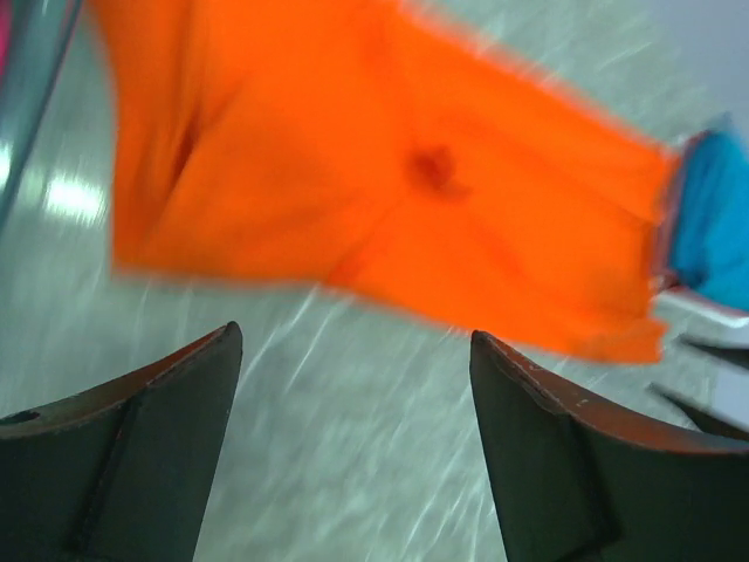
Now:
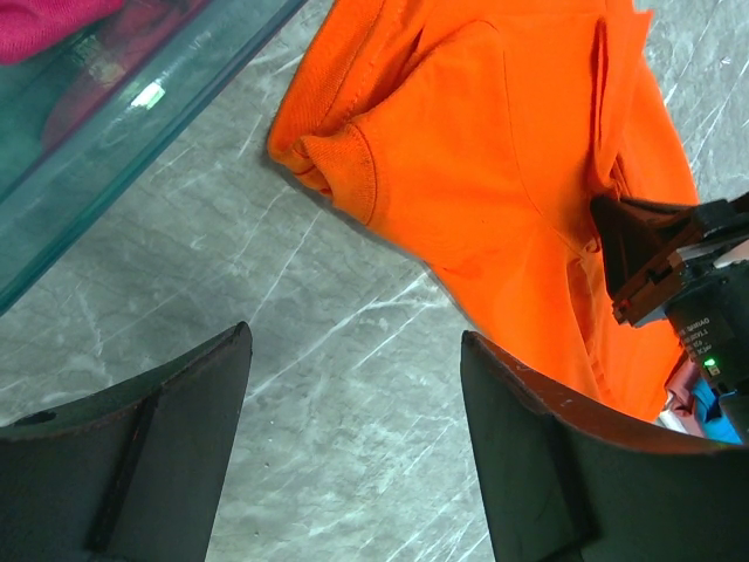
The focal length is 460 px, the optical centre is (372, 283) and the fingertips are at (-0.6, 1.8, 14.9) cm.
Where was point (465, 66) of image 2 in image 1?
[247, 118]
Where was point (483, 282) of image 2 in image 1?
[372, 271]
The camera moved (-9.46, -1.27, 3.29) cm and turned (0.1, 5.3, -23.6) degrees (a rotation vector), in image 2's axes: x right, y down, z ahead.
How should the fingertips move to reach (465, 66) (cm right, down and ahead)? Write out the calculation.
Match in image 1: (247, 118)
Lens distortion: small
With the camera's turn undone = (247, 118) rotated by (-0.1, -5.3, 23.6) degrees = (281, 69)
Shift in x = 281 − 465 = -184 px
Pixels from centre = 281 − 372 = -91 px
Depth = (focal length × move right − pixels from centre × move ahead) ÷ shift = (460 × (-9.46) − (-91) × 3.29) ÷ (-184) = (-4351.6 − (-299.39)) ÷ (-184) = -4052.21 ÷ (-184) = 22.0 cm
Right of the camera = (x − centre x) × depth ÷ focal length = (465 − 372) × 22.0 ÷ 460 = 4.4 cm
Down from the camera = (y − centre y) × depth ÷ focal length = (66 − 283) × 22.0 ÷ 460 = -10.4 cm
From the fingertips = (right, down, depth) − fingertips = (4.4, -10.4, 22.0) − (-0.6, 1.8, 14.9) = (5.0, -12.2, 7.1) cm
Would the fingertips close on that exact spot? no
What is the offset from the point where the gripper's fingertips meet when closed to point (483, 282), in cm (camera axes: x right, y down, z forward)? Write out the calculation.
Match in image 1: (372, 271)
Lens distortion: small
With the camera's turn undone = (372, 271) rotated by (-0.1, -5.3, 23.6) degrees = (335, 264)
Shift in x = 335 − 483 = -148 px
Pixels from centre = 335 − 372 = -37 px
Depth = (focal length × move right − pixels from centre × move ahead) ÷ shift = (460 × (-9.46) − (-37) × 3.29) ÷ (-148) = (-4351.6 − (-121.73)) ÷ (-148) = -4229.87 ÷ (-148) = 28.6 cm
Right of the camera = (x − centre x) × depth ÷ focal length = (483 − 372) × 28.6 ÷ 460 = 6.9 cm
Down from the camera = (y − centre y) × depth ÷ focal length = (282 − 283) × 28.6 ÷ 460 = -0.1 cm
From the fingertips = (right, down, depth) − fingertips = (6.9, -0.1, 28.6) − (-0.6, 1.8, 14.9) = (7.5, -1.9, 13.7) cm
Would the fingertips close on that exact spot? no
